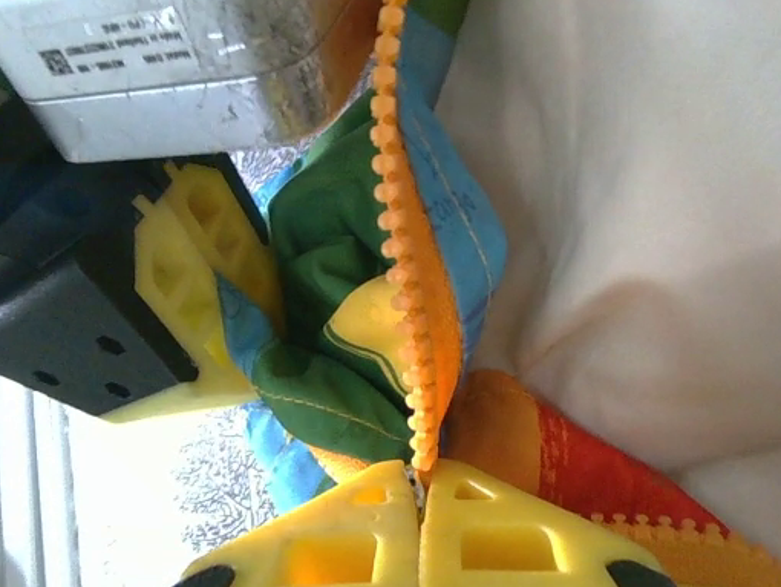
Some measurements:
What is the lateral distance, with direction, from the gripper tips to the grey housing at (x=163, y=46) (m)? Roughly is fine. Tell me briefly.
Answer:
Roughly 0.03 m left for the grey housing at (x=163, y=46).
How far is the grey housing at (x=163, y=46) from where the picture was taken (m)? Roughly is fine. Tell me briefly.
Answer:
I'd estimate 0.06 m.
fingertips—the orange zipper at (x=406, y=209) distance (m)? Roughly is fine. Tell me briefly.
Answer:
0.04 m from the fingertips.
tell me up or down in the wrist image to point at the grey housing at (x=163, y=46)
Tell me briefly.
Answer:
Up in the wrist-cam view.
